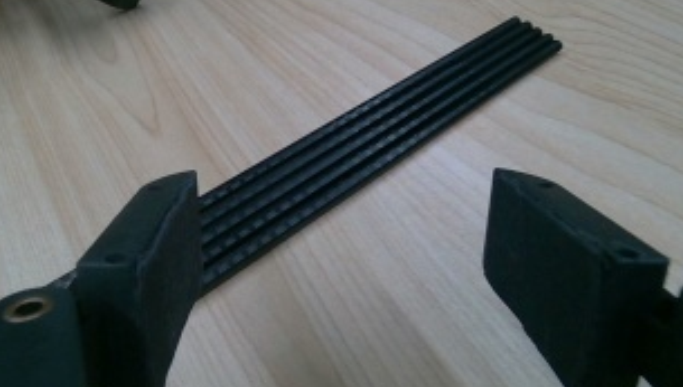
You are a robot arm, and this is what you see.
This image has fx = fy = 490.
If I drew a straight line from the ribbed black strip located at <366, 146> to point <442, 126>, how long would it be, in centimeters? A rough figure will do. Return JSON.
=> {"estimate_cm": 3}
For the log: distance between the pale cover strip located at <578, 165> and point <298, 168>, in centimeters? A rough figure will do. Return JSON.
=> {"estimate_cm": null}
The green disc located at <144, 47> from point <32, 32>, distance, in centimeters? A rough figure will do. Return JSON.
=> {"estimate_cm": null}
